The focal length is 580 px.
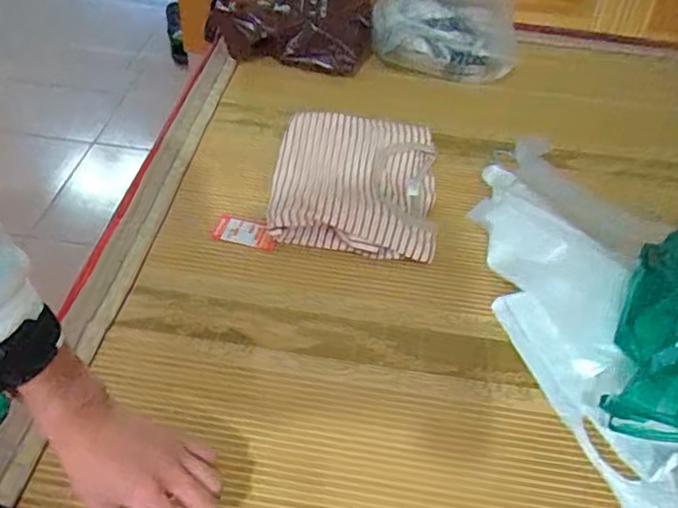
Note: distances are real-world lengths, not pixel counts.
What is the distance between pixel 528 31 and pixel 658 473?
1052mm

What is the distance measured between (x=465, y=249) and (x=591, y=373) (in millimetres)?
235

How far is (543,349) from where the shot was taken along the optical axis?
0.716 meters

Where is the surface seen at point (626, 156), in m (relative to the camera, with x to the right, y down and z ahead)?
(0.505, -0.171, 1.037)

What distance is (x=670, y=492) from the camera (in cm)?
59.6

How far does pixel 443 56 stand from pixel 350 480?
832 mm

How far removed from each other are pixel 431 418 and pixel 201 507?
280 millimetres

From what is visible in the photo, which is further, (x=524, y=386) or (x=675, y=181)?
(x=675, y=181)

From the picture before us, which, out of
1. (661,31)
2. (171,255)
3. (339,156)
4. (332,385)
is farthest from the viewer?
(661,31)

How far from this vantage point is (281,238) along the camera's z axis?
2.583ft

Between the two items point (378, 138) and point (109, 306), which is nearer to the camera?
point (109, 306)

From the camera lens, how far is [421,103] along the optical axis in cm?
119.0

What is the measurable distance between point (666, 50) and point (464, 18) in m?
0.499

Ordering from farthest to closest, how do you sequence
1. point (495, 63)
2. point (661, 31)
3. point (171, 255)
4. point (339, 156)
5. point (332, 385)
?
point (661, 31) > point (495, 63) > point (339, 156) > point (171, 255) > point (332, 385)

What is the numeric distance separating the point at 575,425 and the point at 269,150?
599 mm

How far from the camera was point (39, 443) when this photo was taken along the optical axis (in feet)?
1.800

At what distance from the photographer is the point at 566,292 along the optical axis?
759 mm

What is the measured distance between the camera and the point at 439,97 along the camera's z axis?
1179mm

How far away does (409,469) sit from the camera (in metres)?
0.600

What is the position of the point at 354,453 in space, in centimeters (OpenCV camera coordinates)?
(1.6, 20.8, 60.9)

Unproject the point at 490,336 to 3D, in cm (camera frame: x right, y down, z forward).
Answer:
(18.9, 10.3, 73.2)

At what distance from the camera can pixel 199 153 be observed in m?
0.913

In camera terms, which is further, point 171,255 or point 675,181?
point 675,181
